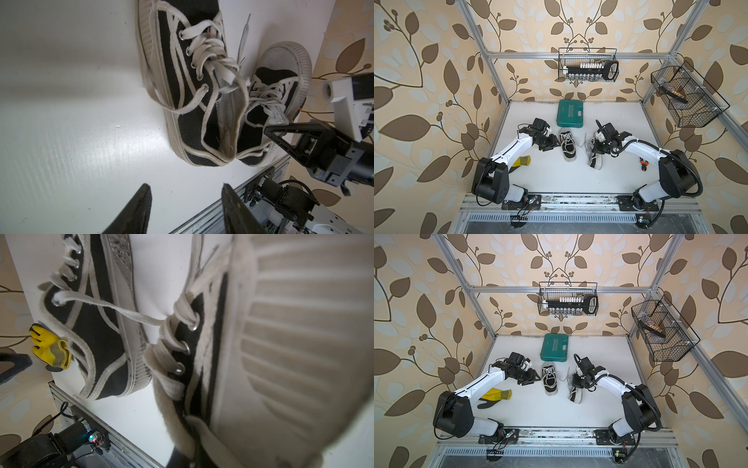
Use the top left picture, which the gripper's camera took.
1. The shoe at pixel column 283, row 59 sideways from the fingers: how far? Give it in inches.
right 7.0 in
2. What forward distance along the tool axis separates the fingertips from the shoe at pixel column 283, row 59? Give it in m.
0.198 m
